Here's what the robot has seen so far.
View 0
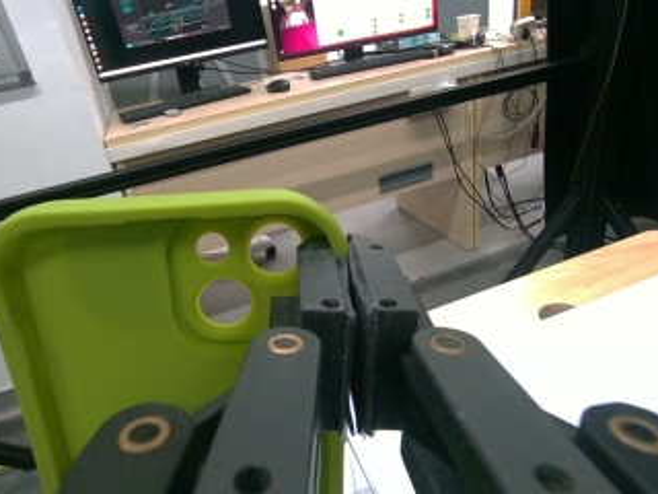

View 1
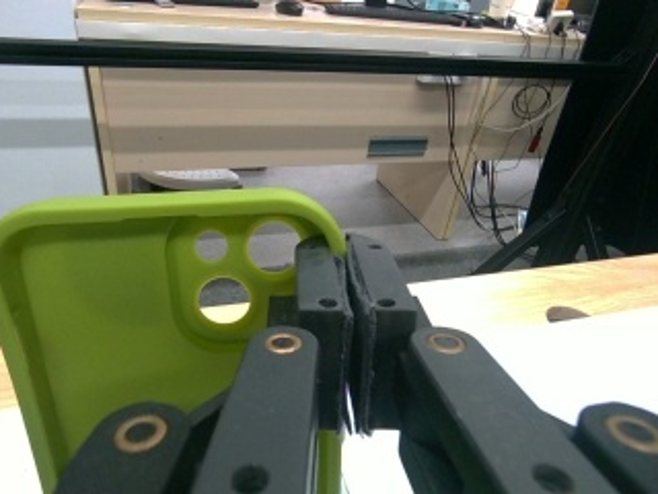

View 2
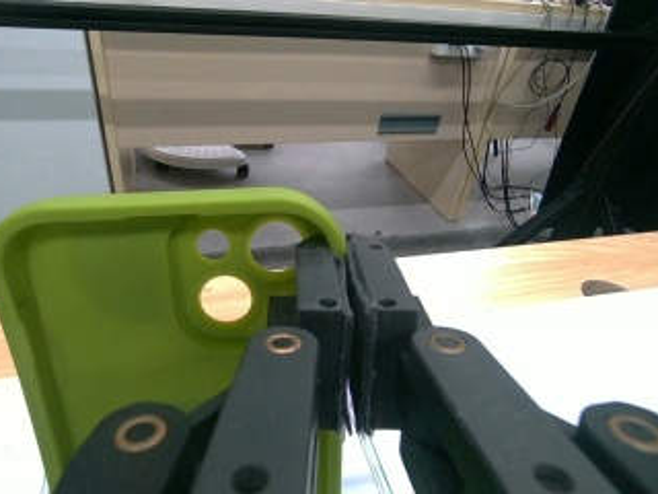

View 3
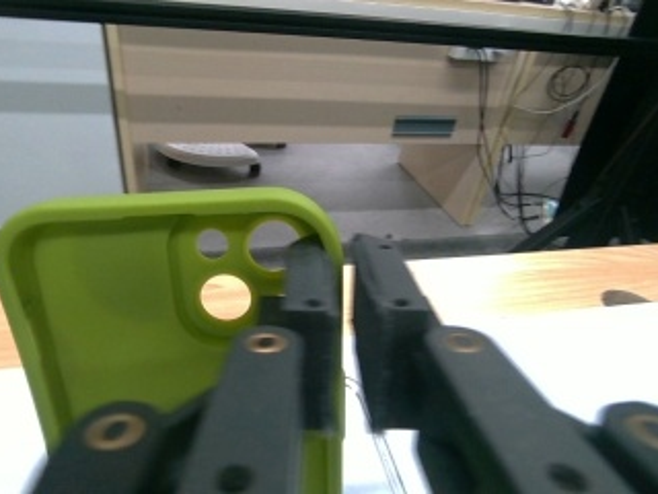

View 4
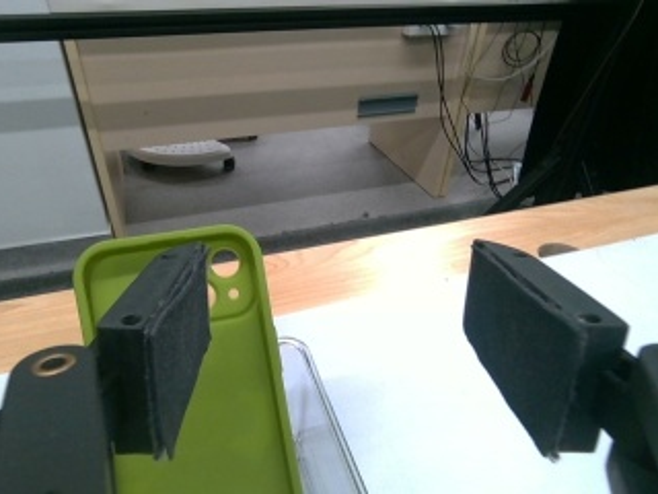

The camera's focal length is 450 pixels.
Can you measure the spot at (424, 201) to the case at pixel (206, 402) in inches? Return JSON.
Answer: {"result_in": 65.7}
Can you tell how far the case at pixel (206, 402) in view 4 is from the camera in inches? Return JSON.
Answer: {"result_in": 7.2}
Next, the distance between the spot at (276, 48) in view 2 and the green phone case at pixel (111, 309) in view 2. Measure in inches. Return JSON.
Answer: {"result_in": 47.6}
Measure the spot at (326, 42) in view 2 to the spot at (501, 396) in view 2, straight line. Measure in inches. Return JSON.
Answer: {"result_in": 51.2}
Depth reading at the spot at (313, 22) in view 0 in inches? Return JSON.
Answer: {"result_in": 64.3}
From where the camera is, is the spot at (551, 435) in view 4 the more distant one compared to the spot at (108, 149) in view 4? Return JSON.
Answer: {"result": false}
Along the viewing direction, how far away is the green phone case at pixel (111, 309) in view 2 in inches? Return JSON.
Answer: {"result_in": 4.7}
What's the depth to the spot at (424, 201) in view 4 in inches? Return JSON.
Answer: {"result_in": 70.1}
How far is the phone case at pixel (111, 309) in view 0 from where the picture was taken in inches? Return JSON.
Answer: {"result_in": 4.4}
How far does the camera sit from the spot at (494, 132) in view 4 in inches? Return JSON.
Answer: {"result_in": 69.0}
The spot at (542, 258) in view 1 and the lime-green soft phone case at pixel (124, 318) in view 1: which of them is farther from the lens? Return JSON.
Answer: {"result": "spot at (542, 258) in view 1"}
